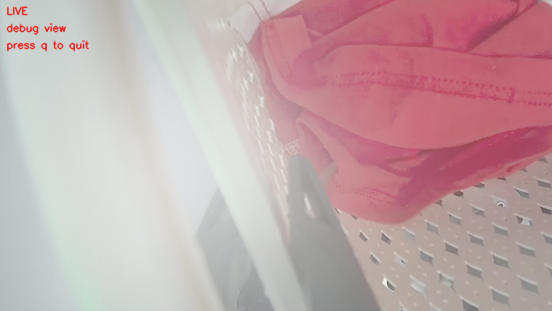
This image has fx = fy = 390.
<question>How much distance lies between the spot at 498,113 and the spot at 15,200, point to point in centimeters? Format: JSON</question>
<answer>{"answer_cm": 52}</answer>
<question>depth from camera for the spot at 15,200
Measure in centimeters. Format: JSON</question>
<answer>{"answer_cm": 47}</answer>
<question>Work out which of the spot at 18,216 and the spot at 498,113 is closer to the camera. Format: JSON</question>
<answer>{"answer": "spot at 498,113"}</answer>
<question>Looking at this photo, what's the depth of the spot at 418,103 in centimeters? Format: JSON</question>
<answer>{"answer_cm": 18}</answer>
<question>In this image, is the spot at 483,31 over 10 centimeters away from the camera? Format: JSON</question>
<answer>{"answer": true}</answer>
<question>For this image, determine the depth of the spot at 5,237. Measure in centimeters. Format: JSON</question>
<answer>{"answer_cm": 48}</answer>
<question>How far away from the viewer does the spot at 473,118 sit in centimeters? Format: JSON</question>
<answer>{"answer_cm": 18}</answer>
